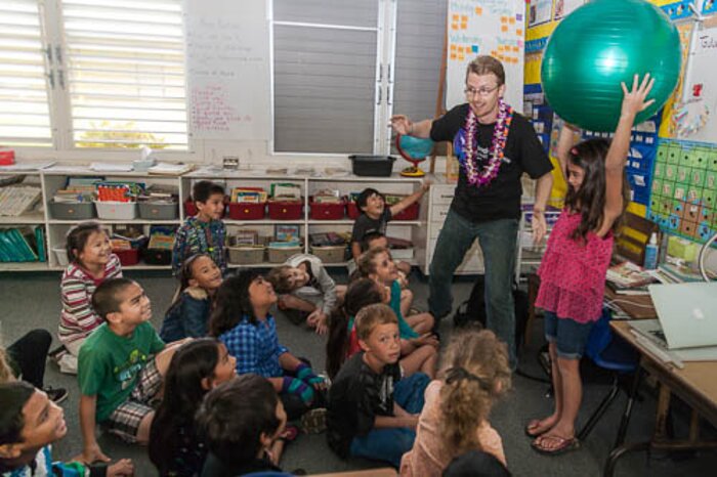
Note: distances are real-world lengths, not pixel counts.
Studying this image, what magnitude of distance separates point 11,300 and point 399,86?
321 cm

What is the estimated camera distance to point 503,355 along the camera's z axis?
5.39 feet

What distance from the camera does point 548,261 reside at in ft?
7.33

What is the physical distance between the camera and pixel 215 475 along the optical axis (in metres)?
1.32

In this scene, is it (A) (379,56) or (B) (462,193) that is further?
(A) (379,56)

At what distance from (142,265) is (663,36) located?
3614 mm

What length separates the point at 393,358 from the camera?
1990mm

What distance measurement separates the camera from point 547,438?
7.47 feet

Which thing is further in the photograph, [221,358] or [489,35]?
[489,35]

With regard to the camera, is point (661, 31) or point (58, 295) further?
point (58, 295)

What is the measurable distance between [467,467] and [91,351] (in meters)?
1.52

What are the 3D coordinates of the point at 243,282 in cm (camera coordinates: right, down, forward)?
(-47, 18, 228)

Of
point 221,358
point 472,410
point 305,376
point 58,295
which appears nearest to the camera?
point 472,410

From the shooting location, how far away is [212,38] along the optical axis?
4102mm

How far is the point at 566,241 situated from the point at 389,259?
97 cm

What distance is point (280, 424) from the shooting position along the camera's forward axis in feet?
4.59

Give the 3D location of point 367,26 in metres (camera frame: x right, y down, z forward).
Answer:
(0.07, -1.66, 4.37)

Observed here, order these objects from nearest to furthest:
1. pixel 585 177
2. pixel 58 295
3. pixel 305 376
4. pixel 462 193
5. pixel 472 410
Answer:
pixel 472 410
pixel 585 177
pixel 305 376
pixel 462 193
pixel 58 295

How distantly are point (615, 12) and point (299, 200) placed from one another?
110 inches

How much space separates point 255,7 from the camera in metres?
4.12

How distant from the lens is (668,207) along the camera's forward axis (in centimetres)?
269

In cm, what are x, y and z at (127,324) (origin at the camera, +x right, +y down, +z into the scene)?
(-87, 33, 211)

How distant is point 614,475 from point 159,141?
378cm
